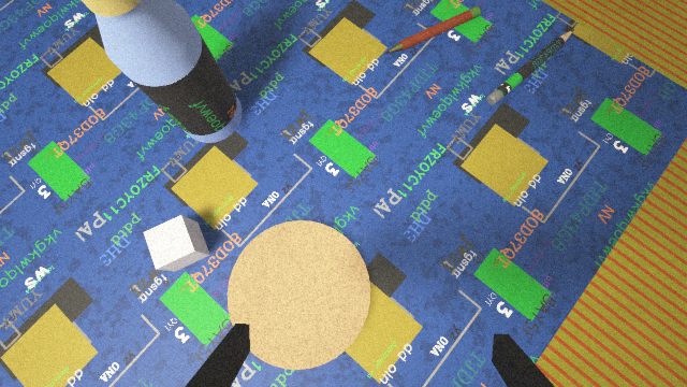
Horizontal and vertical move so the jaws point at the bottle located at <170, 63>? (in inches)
4in left, then 5in up

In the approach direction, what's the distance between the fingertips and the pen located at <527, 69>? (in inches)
7in

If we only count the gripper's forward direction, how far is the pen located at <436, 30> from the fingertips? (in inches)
7in

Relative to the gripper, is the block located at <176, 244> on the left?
yes

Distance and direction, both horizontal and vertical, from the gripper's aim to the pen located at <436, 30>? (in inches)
2in right, then 7in up

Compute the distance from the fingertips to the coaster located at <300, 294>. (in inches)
5in

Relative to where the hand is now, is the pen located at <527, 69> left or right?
right

